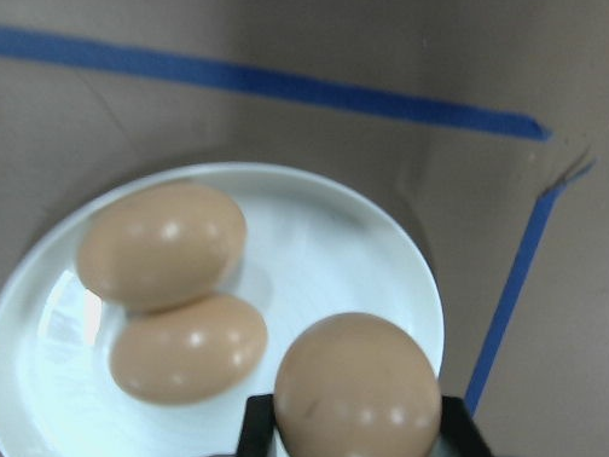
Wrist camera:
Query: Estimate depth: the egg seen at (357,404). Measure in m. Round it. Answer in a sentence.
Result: From the viewpoint of this photo, the egg seen at (357,404) is 0.11 m away.
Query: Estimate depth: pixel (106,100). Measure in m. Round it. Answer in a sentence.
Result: From the viewpoint of this photo, pixel (106,100) is 0.20 m away.
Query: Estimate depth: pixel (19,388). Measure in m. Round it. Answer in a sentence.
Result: From the viewpoint of this photo, pixel (19,388) is 0.22 m away.
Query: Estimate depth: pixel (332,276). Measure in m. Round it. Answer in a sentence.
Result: From the viewpoint of this photo, pixel (332,276) is 0.24 m away.
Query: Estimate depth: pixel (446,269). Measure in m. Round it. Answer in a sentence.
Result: From the viewpoint of this photo, pixel (446,269) is 0.25 m away.
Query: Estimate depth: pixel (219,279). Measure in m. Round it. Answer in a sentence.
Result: From the viewpoint of this photo, pixel (219,279) is 0.20 m away.
